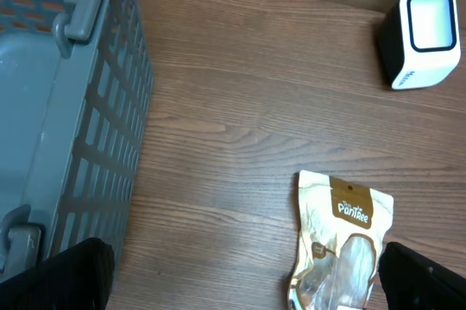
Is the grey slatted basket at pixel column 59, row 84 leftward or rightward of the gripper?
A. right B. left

B.

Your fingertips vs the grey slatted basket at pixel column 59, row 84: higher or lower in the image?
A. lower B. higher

A.

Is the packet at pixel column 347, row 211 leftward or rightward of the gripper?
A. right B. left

A.

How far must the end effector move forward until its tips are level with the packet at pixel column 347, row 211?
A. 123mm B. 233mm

B.

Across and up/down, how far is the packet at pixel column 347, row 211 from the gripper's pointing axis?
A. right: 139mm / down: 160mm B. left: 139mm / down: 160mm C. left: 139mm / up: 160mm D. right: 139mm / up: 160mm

A.

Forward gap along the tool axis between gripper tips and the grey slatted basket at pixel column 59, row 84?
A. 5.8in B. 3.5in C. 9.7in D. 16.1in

B.

